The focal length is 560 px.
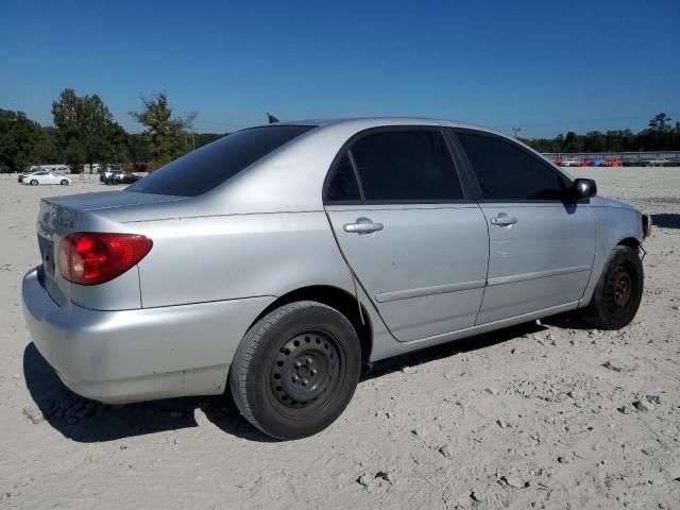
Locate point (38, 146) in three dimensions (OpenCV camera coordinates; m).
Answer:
(-40.65, -14.70, 75.69)

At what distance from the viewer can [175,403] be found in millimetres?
3361

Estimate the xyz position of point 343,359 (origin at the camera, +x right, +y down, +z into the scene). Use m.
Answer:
(0.02, 0.55, 2.96)

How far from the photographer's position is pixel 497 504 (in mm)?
2361

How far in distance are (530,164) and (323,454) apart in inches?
98.7

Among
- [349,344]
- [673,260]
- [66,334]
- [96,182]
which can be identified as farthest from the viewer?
[96,182]

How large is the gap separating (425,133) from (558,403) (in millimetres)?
1807

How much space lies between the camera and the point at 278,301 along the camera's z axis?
278 cm

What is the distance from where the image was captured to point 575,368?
12.6 ft

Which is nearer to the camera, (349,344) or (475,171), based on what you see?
(349,344)

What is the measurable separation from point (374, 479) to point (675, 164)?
7658 centimetres

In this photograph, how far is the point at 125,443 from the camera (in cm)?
287

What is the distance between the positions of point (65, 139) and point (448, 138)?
3279 inches

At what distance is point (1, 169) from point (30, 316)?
85688 millimetres

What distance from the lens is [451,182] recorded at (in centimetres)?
349

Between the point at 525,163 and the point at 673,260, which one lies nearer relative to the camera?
the point at 525,163

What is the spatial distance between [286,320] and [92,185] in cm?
4407

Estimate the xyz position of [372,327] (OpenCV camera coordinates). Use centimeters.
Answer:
(18, 40, 307)

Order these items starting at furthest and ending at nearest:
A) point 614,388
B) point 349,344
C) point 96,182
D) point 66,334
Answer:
1. point 96,182
2. point 614,388
3. point 349,344
4. point 66,334

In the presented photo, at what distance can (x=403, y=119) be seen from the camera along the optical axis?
3.52m

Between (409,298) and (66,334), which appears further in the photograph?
(409,298)

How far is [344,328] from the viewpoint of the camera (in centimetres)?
292

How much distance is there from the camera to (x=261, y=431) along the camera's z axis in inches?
113
